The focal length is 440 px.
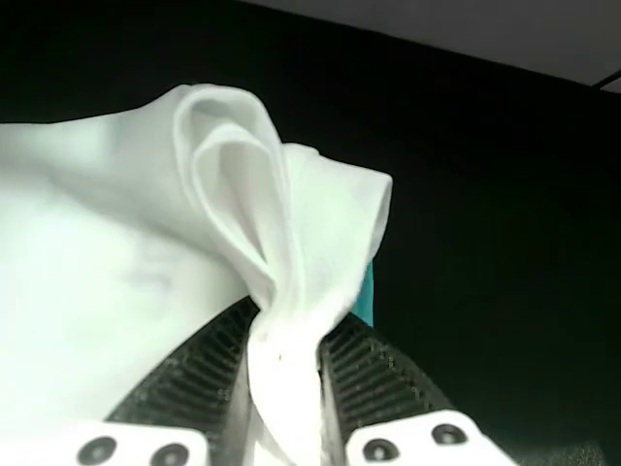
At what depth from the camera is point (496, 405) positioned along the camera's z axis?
0.26 meters

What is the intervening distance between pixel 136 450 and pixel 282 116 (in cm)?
21.7

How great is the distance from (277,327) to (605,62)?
33.8 cm

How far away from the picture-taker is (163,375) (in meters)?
0.09

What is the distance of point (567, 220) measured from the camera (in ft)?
1.01

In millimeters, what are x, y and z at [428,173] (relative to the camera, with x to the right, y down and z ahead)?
(79, -35, 285)

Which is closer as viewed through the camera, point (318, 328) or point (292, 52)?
point (318, 328)

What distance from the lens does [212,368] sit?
3.88 inches

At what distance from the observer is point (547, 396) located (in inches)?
10.54

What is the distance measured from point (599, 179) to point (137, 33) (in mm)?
333

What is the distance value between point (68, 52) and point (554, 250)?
0.32m

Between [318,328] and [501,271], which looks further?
[501,271]

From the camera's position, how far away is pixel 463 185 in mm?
291

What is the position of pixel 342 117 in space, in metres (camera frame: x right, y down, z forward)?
(0.022, -0.068, 0.276)

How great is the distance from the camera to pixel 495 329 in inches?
10.61

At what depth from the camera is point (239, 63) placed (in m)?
0.26
